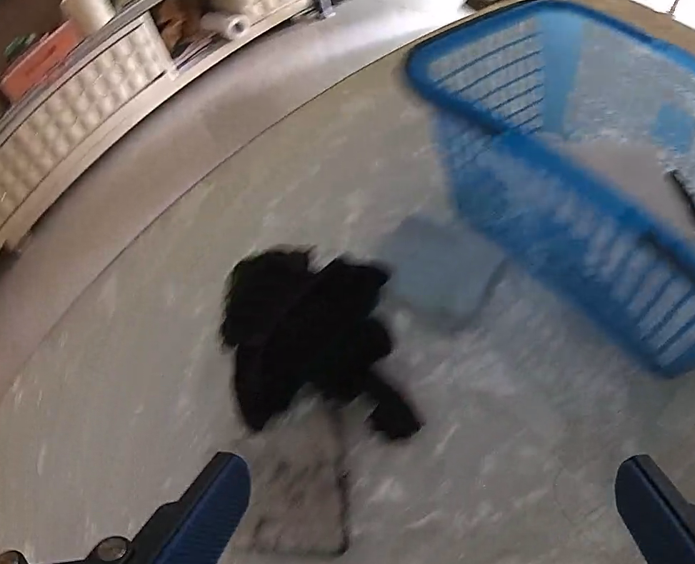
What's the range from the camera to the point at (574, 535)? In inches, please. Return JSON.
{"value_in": 7.7}
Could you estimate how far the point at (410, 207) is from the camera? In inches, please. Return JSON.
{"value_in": 13.4}
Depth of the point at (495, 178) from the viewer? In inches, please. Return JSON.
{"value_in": 9.3}
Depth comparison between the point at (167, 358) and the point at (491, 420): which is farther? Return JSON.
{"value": "point at (167, 358)"}
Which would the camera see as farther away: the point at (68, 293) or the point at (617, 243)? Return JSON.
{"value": "point at (68, 293)"}
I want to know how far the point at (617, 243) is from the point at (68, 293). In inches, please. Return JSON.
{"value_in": 50.3}
